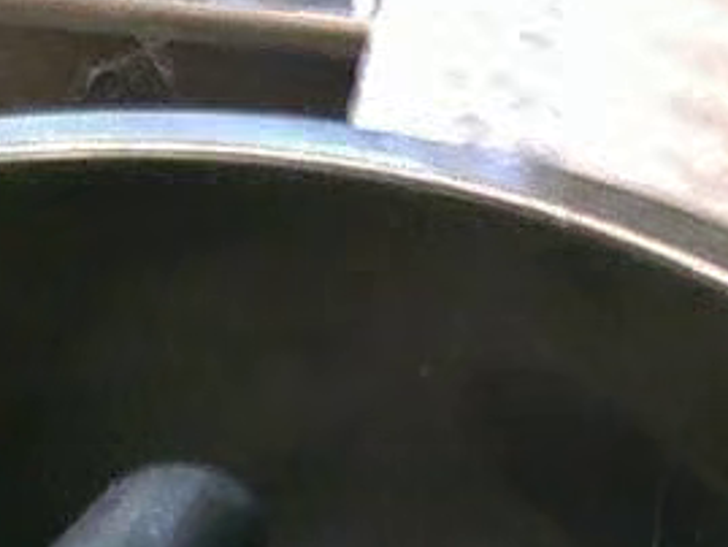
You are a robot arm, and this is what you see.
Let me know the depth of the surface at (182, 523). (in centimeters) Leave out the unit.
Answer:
8.4
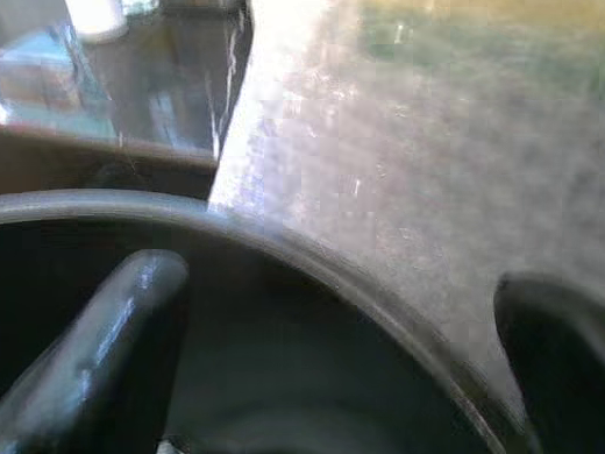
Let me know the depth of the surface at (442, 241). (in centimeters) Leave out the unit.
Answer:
12.1
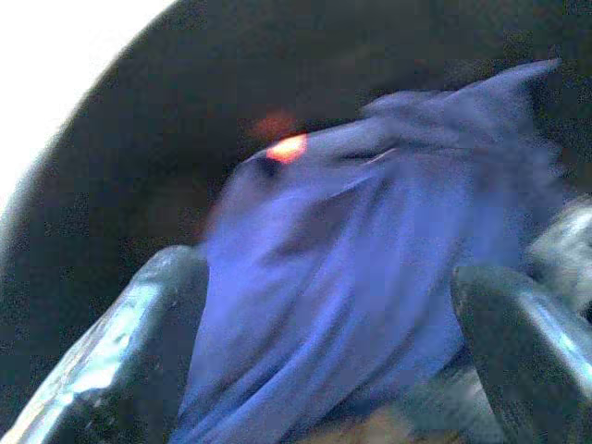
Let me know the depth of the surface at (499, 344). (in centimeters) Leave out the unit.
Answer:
7.9
